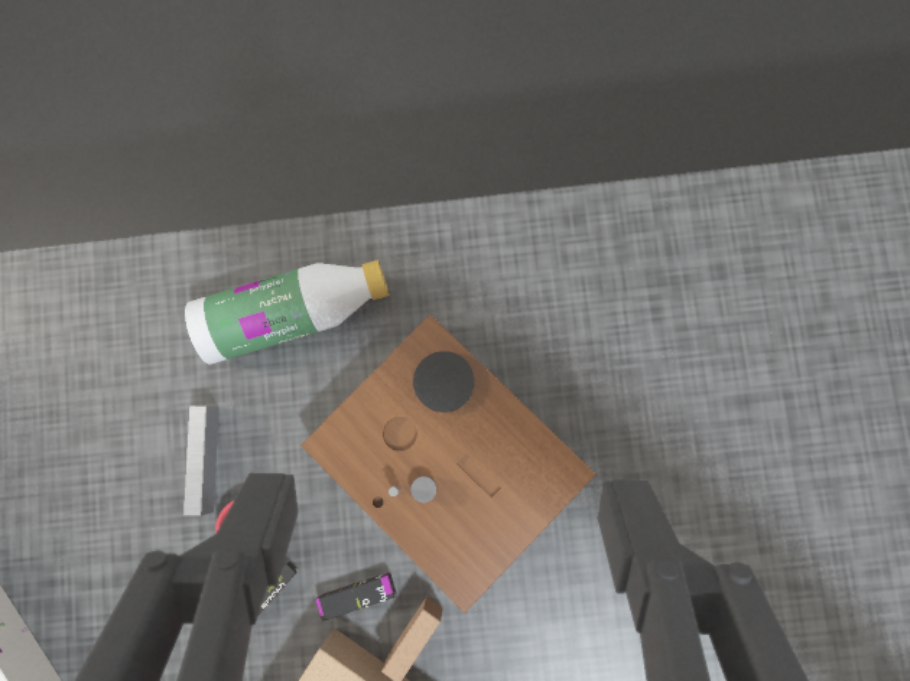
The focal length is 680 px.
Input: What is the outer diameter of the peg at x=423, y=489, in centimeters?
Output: 2
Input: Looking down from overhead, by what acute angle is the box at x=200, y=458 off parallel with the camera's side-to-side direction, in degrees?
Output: 90
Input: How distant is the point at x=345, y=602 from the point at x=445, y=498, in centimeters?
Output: 12
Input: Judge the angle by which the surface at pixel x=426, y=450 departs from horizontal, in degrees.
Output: 0
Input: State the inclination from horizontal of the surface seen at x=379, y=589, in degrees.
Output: 1
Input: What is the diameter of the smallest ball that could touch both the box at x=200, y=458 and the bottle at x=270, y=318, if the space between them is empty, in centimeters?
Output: 3
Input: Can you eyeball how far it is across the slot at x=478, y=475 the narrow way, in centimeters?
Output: 1
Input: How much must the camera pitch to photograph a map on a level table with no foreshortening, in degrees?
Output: 8
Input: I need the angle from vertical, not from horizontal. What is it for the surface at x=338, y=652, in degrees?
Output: 1
